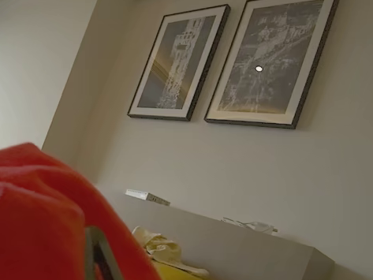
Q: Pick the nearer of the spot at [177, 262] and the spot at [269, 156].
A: the spot at [177, 262]
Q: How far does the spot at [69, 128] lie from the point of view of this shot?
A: 2.22 meters
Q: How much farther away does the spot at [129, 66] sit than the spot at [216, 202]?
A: 0.63 meters
